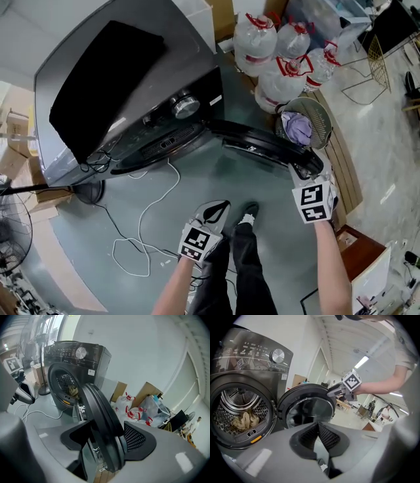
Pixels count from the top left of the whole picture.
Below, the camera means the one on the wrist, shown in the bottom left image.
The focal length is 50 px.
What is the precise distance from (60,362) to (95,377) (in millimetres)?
269

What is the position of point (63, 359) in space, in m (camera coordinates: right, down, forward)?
(-0.272, -0.252, 0.237)

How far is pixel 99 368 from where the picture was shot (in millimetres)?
303

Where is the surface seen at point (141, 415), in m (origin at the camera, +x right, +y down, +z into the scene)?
(0.636, 0.303, 0.813)

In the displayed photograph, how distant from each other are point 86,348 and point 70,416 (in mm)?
834

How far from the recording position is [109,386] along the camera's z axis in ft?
2.880

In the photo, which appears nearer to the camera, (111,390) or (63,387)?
(63,387)

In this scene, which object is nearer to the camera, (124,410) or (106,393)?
(124,410)

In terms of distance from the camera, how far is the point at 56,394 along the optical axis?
0.515 m

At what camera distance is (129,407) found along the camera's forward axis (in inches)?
31.92

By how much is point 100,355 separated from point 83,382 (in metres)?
0.195

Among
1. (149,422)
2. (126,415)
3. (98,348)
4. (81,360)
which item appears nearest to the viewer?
(98,348)

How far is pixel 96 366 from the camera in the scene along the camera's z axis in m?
0.260

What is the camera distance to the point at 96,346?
19.7cm

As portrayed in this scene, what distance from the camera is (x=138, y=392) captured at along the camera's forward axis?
1.056m

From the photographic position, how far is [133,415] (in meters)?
0.532

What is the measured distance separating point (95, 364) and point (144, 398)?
1.270m

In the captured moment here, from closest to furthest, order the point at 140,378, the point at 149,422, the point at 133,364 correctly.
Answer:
the point at 149,422 < the point at 133,364 < the point at 140,378

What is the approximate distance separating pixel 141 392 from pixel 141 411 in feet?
1.477

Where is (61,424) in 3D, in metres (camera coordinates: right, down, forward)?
(-0.611, 0.373, 0.600)

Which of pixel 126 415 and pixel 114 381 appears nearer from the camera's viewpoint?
pixel 126 415

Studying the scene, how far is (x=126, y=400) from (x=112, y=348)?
89.3cm

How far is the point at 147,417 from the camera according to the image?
76.4cm
